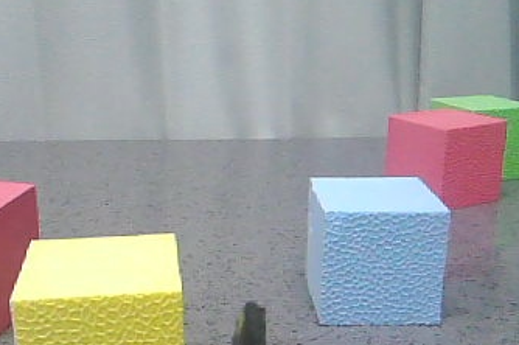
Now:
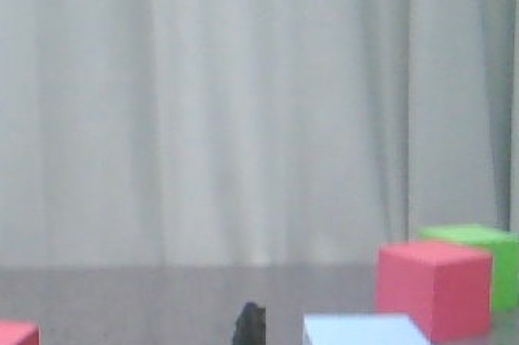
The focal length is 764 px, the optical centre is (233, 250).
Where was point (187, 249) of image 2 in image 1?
[189, 122]
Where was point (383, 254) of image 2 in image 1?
[392, 120]
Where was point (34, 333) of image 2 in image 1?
[32, 190]
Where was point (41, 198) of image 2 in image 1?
[36, 67]
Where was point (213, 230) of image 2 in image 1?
[216, 103]
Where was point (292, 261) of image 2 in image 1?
[298, 135]
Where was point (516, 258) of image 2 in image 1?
out of view
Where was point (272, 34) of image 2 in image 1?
out of view
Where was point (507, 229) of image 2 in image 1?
out of view
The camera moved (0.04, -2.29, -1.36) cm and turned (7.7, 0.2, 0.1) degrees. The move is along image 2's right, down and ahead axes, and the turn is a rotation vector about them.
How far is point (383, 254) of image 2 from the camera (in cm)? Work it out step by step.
In image 1: (392, 120)
Lens distortion: small
With the camera's turn undone = (392, 120) rotated by (-7.7, -0.2, -0.1) degrees = (387, 224)
Disparity in y = 224 − 254 = -30 px
Pixels from centre = 224 − 250 = -26 px
Depth = (focal length × move down − pixels from centre × move ahead) ÷ disparity = (764 × (-2.29) − (-26) × (-1.36)) ÷ (-30) = (-1749.56 − 35.36) ÷ (-30) = -1784.92 ÷ (-30) = 59.5 cm
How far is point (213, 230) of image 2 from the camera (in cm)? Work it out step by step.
In image 1: (216, 103)
Lens distortion: small
With the camera's turn undone = (216, 103) rotated by (-7.7, -0.2, -0.1) degrees = (213, 207)
Disparity in y = 207 − 230 = -23 px
Pixels from centre = 207 − 250 = -43 px
Depth = (focal length × move down − pixels from centre × move ahead) ÷ disparity = (764 × (-2.29) − (-43) × (-1.36)) ÷ (-23) = (-1749.56 − 58.48) ÷ (-23) = -1808.04 ÷ (-23) = 78.6 cm
